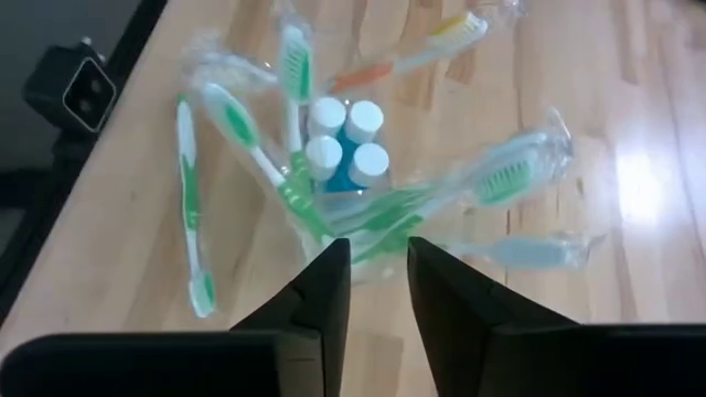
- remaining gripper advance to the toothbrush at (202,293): 0.121 metres.
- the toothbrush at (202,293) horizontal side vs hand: Left.
